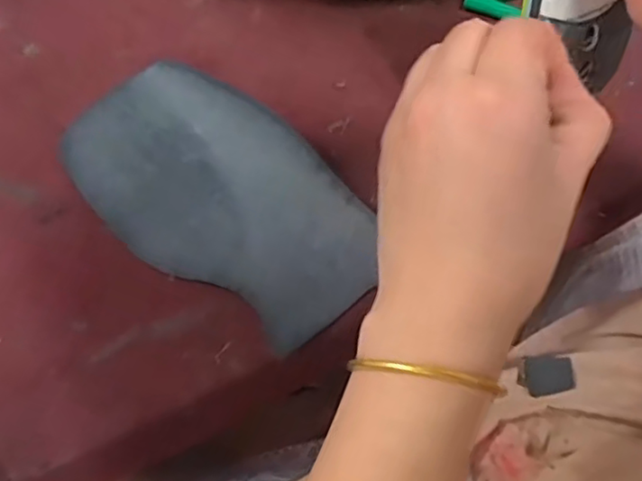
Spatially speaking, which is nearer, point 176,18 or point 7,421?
point 7,421

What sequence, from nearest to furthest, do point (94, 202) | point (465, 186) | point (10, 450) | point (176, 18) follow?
point (465, 186) < point (10, 450) < point (94, 202) < point (176, 18)

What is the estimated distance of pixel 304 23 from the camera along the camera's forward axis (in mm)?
400

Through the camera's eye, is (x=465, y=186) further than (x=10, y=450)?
No

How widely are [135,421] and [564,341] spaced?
305mm

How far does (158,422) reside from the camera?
341 mm

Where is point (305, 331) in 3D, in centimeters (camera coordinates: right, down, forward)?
(-0.9, 5.0, 34.3)

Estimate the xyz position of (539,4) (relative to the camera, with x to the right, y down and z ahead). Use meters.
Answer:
(0.089, -0.096, 0.254)

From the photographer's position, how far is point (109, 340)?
0.346 meters

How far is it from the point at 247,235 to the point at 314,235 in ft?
0.126

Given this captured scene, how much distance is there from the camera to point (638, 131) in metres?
0.385

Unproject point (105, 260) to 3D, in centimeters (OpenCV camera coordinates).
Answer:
(-12.4, 1.2, 35.9)

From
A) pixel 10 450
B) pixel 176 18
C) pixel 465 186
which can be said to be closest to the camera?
pixel 465 186

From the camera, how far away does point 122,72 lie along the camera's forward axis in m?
0.396

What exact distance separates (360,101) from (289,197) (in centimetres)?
8.2

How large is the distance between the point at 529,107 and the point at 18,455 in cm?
30.2

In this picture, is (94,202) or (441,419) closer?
(441,419)

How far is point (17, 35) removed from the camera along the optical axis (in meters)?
0.401

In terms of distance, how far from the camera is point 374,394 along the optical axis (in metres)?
0.210

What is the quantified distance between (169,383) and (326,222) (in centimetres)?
12.5

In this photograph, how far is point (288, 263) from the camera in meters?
0.355

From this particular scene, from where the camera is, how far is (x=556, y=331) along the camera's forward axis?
0.462 metres

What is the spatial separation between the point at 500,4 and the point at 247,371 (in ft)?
0.920
